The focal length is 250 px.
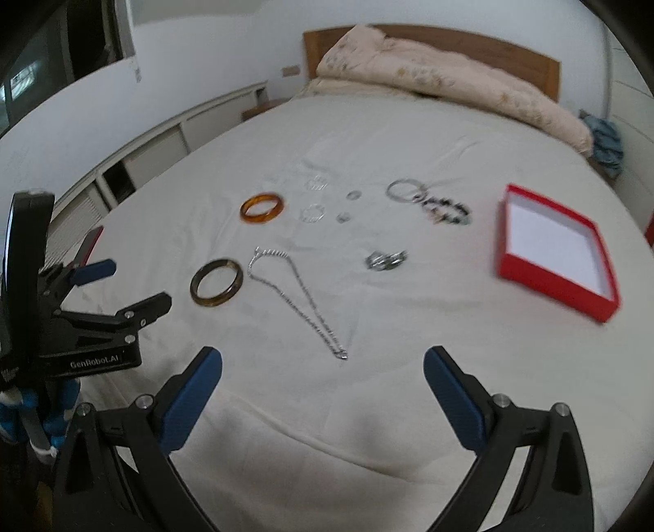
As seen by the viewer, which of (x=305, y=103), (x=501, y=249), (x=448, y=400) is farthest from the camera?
(x=305, y=103)

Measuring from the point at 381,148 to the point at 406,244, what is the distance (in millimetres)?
343

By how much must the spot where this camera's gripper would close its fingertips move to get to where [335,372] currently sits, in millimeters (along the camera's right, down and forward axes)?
(9, 50, 83)

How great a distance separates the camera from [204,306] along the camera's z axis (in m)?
0.281

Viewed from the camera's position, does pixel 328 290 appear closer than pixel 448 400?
No

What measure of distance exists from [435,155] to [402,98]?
32.95 inches

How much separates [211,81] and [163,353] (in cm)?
181.8

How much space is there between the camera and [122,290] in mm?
324

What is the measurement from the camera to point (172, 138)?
1.183m

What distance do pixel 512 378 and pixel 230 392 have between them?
0.270 meters

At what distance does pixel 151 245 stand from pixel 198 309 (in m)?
0.232

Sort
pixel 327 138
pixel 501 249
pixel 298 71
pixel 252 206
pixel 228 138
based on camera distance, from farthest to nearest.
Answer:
pixel 298 71 > pixel 228 138 > pixel 327 138 > pixel 252 206 > pixel 501 249

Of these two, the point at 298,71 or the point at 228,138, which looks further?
the point at 298,71

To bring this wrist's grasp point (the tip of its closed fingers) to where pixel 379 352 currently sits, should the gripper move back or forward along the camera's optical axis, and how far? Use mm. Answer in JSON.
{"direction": "forward", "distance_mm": 90}

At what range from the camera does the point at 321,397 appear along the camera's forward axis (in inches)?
7.81

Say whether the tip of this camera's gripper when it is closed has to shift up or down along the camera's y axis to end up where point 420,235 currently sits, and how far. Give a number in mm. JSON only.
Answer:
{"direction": "up", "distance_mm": 89}

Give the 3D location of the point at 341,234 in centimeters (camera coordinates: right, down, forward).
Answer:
(2.4, -5.5, 33.4)

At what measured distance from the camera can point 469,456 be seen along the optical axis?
0.140 meters

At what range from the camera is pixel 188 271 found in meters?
0.328

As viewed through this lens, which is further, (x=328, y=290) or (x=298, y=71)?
(x=298, y=71)

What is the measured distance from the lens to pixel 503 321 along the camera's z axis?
0.215 meters

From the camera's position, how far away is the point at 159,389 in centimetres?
21.0

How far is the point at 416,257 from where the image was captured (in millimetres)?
290

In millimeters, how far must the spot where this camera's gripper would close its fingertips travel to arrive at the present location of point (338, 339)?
109

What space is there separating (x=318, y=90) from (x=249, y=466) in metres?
1.661

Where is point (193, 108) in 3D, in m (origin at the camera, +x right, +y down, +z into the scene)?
(-0.843, -1.082, 1.201)

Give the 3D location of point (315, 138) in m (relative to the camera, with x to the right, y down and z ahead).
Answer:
(-0.022, -0.386, 0.635)
